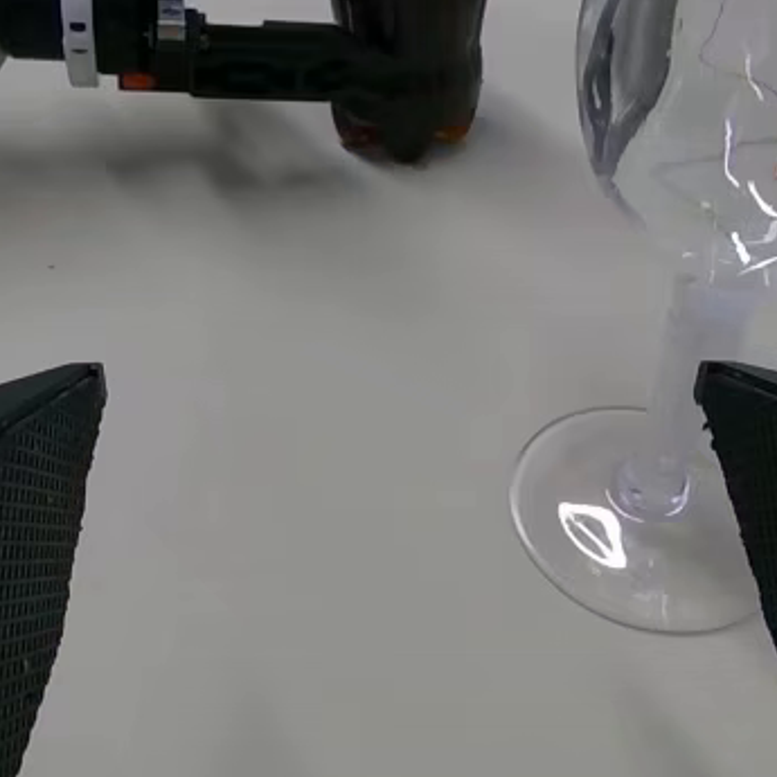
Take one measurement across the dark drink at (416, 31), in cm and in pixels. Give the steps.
Real size ≈ 5.1 cm
Edge pixels: (352, 31), (480, 31)
Size in pixels = 480 - 352 = 128 px
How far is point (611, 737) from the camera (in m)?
0.195
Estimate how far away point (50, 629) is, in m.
0.084
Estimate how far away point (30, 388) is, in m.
0.089
